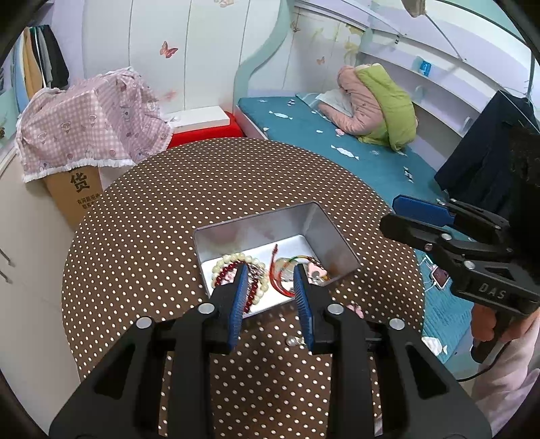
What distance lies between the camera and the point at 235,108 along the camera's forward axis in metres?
1.419

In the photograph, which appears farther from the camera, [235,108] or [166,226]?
[235,108]

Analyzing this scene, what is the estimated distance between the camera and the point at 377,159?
3.543 feet

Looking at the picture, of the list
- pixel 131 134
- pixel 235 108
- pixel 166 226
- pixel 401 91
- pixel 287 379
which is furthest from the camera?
pixel 235 108

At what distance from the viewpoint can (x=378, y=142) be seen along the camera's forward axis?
47.08 inches

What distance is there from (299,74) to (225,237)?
1.732 meters

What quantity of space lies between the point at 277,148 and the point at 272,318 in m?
0.349

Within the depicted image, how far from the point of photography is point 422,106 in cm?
103.6

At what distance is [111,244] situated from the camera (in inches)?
9.00

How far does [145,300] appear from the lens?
0.193m

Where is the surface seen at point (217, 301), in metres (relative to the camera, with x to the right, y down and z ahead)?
(-0.024, 0.037, 0.085)

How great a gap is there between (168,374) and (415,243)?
24.5cm

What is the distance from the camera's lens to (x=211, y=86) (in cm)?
125.3

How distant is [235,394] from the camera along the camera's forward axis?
0.145m

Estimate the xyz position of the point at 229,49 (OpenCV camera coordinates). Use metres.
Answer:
(-0.282, -1.178, 1.076)

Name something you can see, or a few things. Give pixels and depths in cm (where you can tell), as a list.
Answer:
- brown dotted tablecloth [203,176]: 34.4 cm
- cream bead bracelet [236,258]
- dark red bead bracelet [224,272]
- silver tin box [257,216]: 21.1 cm

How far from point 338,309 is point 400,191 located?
1061 mm

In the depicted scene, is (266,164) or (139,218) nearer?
(139,218)
